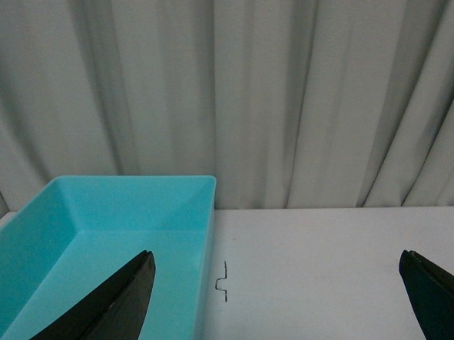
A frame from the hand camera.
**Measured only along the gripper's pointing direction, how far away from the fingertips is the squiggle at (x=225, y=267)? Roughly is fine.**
24cm

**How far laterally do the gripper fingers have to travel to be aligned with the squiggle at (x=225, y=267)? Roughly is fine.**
4cm to the left

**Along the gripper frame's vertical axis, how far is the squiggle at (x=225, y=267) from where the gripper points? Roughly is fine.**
25cm down

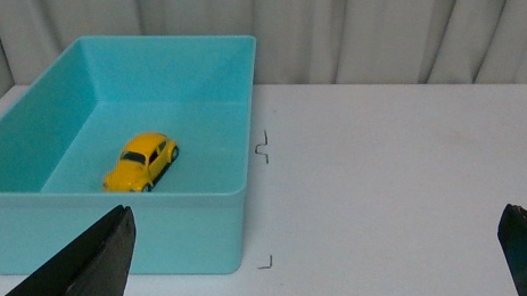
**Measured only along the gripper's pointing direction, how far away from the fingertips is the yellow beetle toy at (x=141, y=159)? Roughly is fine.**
30cm

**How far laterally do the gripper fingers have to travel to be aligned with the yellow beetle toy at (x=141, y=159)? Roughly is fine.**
14cm to the left

